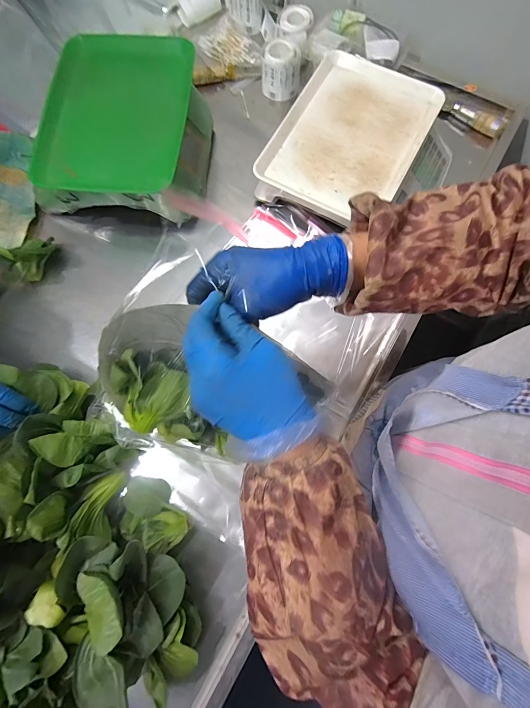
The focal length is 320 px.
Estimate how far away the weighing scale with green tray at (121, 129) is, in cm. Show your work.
Opposite edges: (177, 36), (177, 224)
Physical span ≈ 31.5 cm
Span in pixels = 224 − 36 = 188 px
Distance = focal length × physical span / span in pixels = 320 × 31.5 / 188 = 53.6 cm
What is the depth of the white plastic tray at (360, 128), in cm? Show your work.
Opposite edges: (383, 67), (309, 209)
Physical span ≈ 25.6 cm
Span in pixels = √((383 − 309)² + (209 − 67)²) = 160 px
Distance = focal length × physical span / span in pixels = 320 × 25.6 / 160 = 51.2 cm
